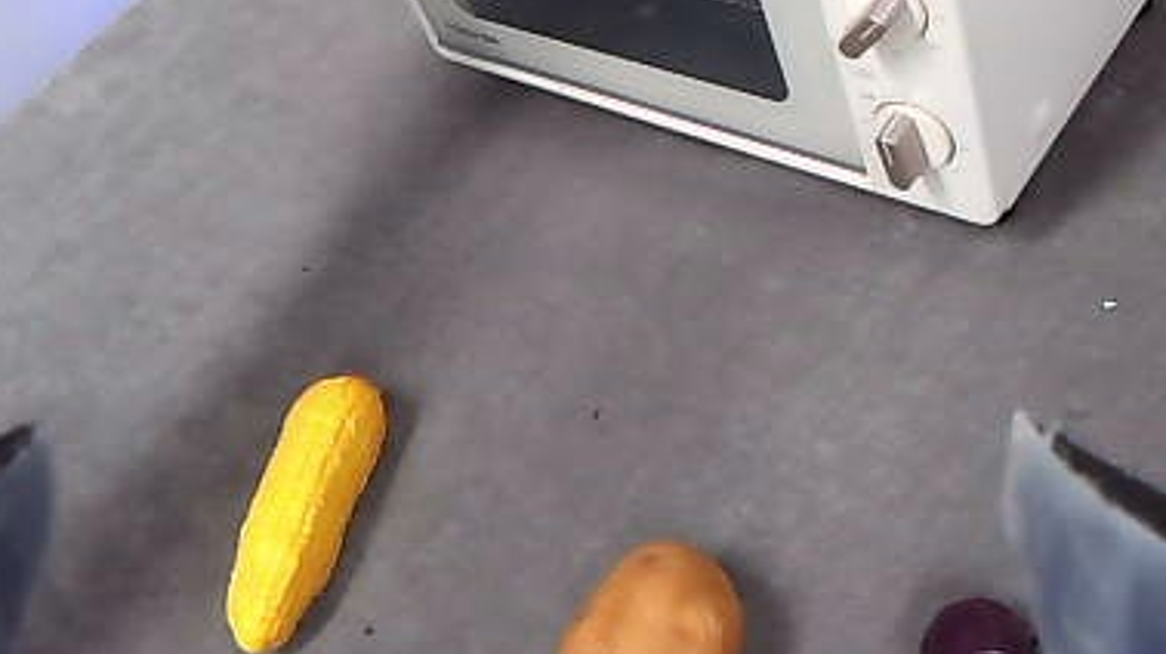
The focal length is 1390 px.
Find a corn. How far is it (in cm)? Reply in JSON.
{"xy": [316, 473], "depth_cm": 63.7}
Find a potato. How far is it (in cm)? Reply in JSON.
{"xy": [652, 652], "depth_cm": 9.6}
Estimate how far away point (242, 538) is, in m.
0.632
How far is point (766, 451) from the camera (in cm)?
60.7
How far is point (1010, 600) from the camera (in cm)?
53.1
